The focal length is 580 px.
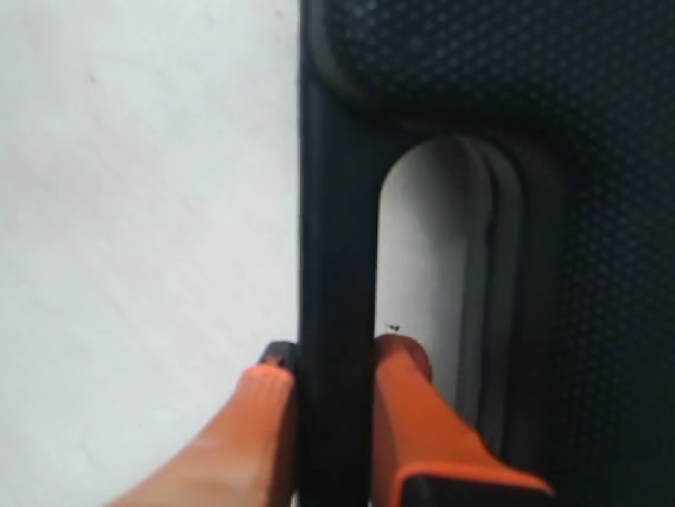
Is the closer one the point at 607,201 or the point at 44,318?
the point at 607,201

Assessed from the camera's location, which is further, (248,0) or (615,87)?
(248,0)

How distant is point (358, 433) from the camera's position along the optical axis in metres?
0.10

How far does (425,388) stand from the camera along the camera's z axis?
96 millimetres

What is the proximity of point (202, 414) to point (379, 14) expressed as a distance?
6.05 inches

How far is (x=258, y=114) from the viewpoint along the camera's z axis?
0.17 meters

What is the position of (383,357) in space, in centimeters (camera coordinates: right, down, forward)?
(0.8, 1.9, 10.7)

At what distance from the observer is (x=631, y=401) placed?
0.347ft

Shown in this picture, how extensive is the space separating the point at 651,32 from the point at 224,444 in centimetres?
8.9

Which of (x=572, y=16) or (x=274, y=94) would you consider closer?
(x=572, y=16)

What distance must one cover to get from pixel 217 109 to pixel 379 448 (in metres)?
0.12

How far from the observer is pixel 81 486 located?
0.696 feet

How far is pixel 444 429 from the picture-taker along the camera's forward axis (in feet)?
0.28

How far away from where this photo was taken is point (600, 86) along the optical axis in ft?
0.30

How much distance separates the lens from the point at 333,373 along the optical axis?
102 mm

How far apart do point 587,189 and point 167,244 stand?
132 millimetres

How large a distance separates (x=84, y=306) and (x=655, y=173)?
172 millimetres

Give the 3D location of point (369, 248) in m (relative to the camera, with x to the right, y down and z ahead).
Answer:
(0.005, -0.001, 0.099)

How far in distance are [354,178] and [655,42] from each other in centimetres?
5.2

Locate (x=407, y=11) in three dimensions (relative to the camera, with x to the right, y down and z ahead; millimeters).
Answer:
(11, -37, 87)

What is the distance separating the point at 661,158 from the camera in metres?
0.10
